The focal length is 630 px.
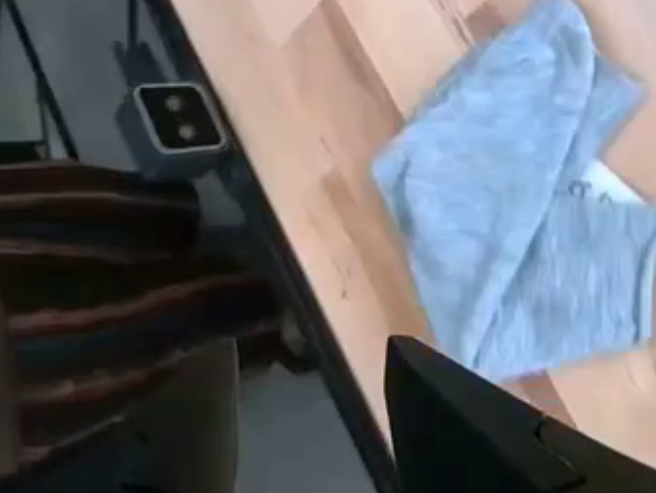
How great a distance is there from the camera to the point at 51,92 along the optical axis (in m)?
2.170

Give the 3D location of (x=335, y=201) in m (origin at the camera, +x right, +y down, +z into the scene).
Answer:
(0.003, -0.022, 0.316)

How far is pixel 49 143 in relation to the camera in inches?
87.90

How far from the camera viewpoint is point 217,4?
34.8 centimetres

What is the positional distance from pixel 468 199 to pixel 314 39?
11.9 cm

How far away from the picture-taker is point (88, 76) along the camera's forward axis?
1.992 meters

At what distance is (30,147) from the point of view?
2.291 meters

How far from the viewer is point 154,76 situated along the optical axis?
35.7 centimetres

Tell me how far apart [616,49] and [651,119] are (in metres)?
0.027

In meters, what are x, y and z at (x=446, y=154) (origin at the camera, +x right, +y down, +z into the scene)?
(0.045, -0.036, 0.253)

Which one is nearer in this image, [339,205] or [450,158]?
[450,158]

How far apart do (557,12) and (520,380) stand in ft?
0.464

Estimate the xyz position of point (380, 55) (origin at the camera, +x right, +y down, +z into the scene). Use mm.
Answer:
(22, -85, 286)

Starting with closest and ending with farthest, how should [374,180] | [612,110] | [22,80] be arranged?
[612,110] < [374,180] < [22,80]

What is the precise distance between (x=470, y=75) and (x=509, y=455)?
8.01 inches

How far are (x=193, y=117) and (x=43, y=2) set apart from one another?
7.043 feet

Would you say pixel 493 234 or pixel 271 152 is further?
pixel 271 152

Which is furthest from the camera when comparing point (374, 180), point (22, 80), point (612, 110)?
point (22, 80)

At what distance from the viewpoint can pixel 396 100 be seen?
0.285 metres

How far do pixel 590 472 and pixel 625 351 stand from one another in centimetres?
19.5

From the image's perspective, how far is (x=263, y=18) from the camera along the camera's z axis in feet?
1.074

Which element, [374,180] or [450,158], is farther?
[374,180]

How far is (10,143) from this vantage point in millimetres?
2346
